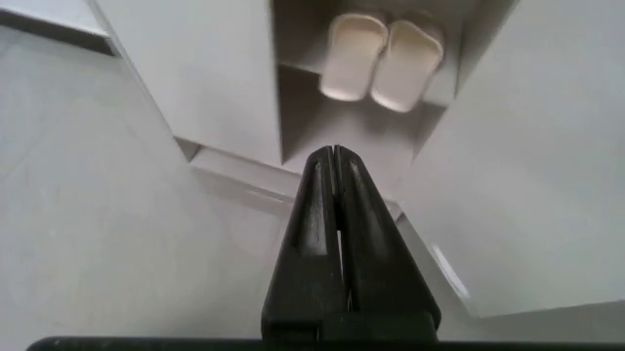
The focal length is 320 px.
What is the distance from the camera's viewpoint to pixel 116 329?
0.651 meters

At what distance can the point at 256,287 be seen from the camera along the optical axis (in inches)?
26.69

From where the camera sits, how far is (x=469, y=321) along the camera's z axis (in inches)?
26.07

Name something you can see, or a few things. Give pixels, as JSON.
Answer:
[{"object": "cream slippers", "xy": [384, 57]}]

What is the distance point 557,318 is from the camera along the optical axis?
651mm

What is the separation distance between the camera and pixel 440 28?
18.28 inches

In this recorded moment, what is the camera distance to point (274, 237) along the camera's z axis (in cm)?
71.5
